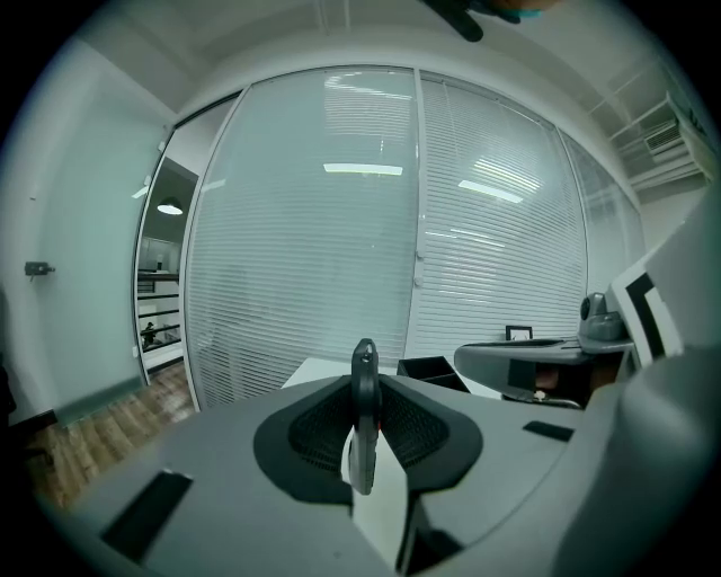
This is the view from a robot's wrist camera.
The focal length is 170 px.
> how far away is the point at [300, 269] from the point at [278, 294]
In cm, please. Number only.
13.3
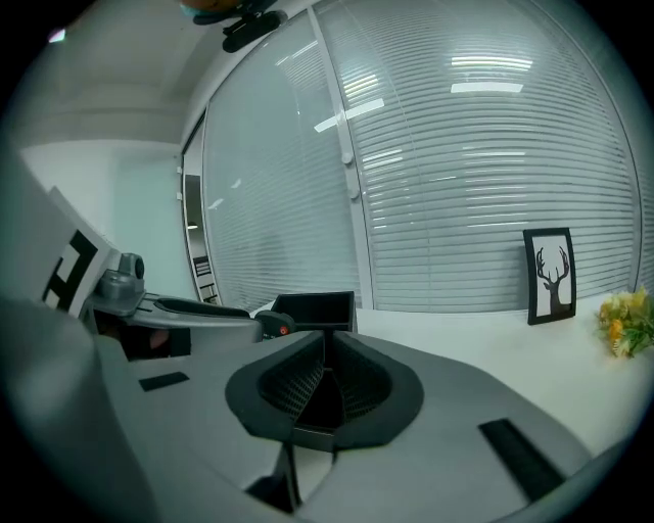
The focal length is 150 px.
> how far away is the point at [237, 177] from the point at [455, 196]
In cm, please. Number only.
89.3
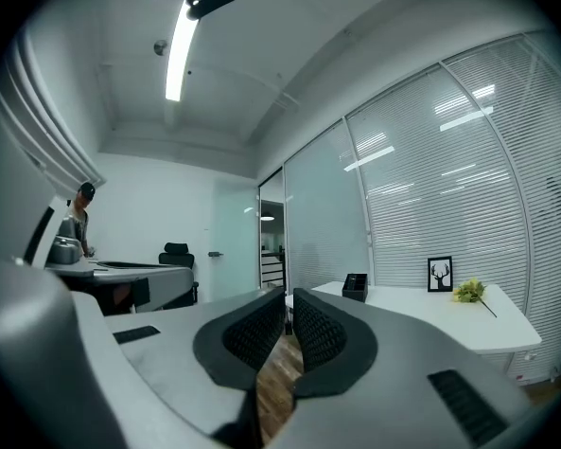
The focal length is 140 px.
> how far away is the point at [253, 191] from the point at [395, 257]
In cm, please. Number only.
261.4
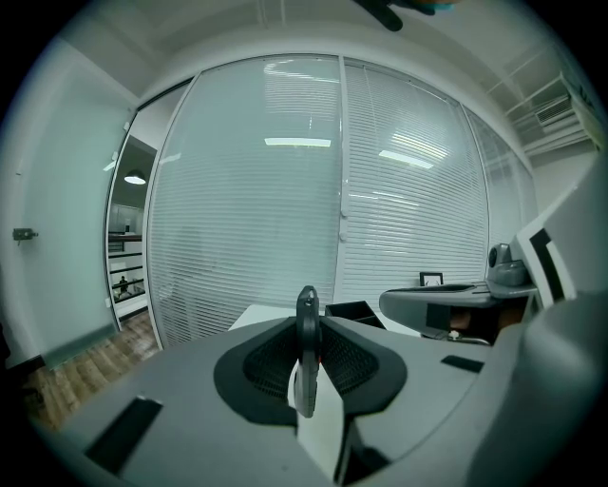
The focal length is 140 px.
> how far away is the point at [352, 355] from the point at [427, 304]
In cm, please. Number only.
6.8
